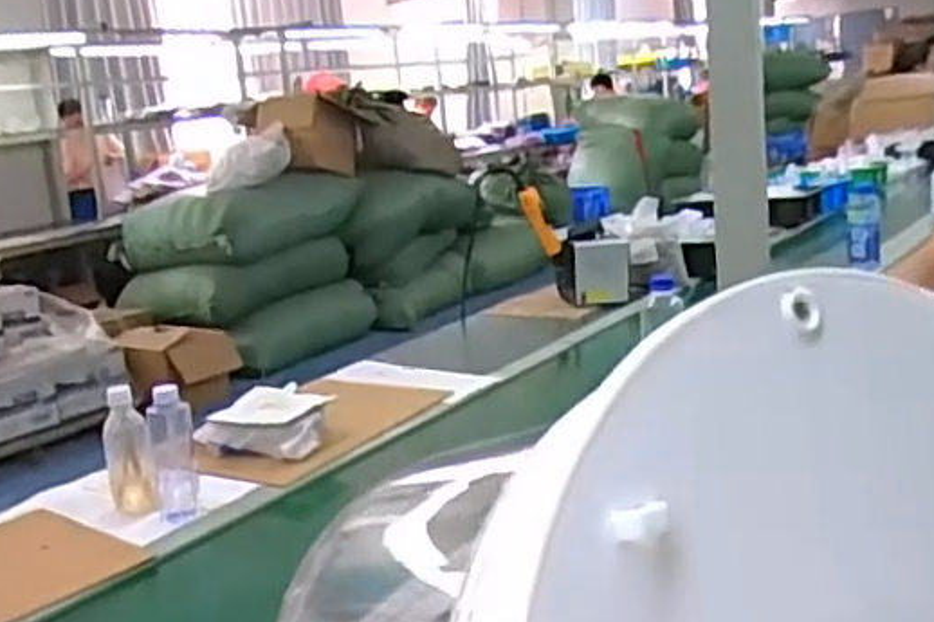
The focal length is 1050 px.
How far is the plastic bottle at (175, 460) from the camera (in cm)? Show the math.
Opposite edges: (164, 383), (183, 519)
Actual span ≈ 18.6 cm
Apparent span = √((183 - 164)² + (519 - 383)²) = 137 px
Distance = focal length · actual span / apparent span = 1050 · 18.6 / 137 = 142.6 cm
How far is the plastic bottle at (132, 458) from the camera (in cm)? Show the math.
Opposite edges: (118, 384), (137, 516)
Actual span ≈ 18.5 cm
Apparent span = √((137 - 118)² + (516 - 384)²) = 133 px
Distance = focal length · actual span / apparent span = 1050 · 18.5 / 133 = 146.1 cm
